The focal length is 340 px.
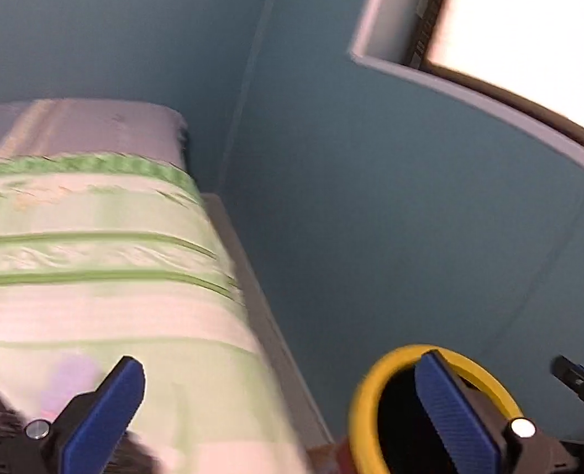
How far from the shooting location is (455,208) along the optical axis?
1.740ft

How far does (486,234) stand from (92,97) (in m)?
1.555

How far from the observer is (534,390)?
1.183ft

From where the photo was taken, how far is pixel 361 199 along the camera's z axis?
2.484 ft

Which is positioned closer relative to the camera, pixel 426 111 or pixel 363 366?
pixel 426 111

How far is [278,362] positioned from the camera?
98.9cm

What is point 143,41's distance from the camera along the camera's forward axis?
47.49 inches

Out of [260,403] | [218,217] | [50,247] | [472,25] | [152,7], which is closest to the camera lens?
[260,403]

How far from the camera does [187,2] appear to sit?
1.174 m

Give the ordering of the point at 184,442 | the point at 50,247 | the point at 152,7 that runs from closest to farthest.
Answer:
the point at 184,442
the point at 50,247
the point at 152,7

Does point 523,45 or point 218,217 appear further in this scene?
point 218,217

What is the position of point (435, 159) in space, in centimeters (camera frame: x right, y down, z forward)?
(26.0, -14.4, 56.9)

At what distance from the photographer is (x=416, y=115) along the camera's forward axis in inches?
23.98

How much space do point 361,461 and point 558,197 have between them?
413 millimetres

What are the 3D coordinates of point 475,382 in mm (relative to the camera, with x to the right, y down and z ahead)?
(261, 198, 397)

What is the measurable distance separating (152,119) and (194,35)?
50.0 centimetres

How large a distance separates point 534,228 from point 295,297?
2.395 feet

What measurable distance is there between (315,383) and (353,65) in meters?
0.861

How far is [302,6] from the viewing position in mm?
1039

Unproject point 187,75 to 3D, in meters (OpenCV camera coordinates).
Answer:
(-0.465, -0.746, 1.375)

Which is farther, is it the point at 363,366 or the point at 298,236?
the point at 298,236

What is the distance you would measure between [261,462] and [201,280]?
0.824 ft

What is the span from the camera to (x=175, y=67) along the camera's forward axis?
1331mm
